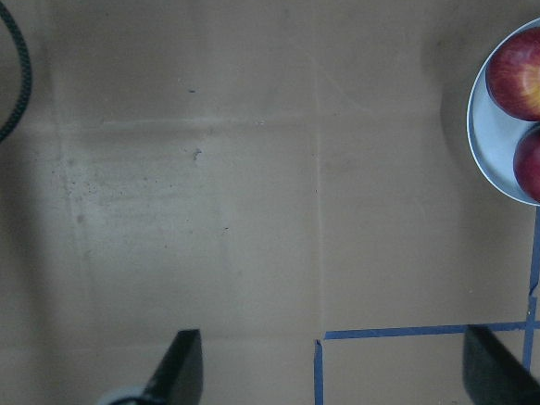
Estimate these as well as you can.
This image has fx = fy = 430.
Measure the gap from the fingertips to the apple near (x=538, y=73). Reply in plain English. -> Estimated at 29.8 cm.
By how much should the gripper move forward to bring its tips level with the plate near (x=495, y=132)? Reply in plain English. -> 27.0 cm forward.
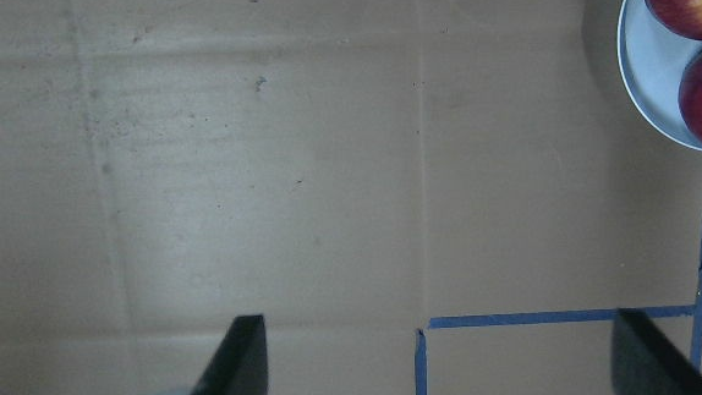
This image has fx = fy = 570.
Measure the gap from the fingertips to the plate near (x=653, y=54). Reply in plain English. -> Estimated at 33.3 cm.
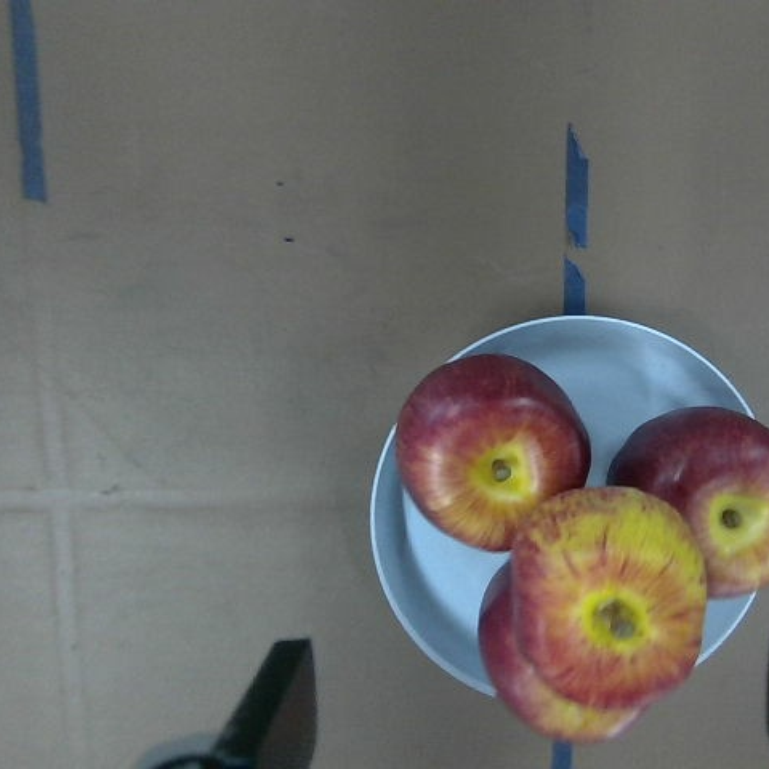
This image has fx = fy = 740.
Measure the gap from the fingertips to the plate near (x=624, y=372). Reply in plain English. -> Estimated at 19.2 cm.
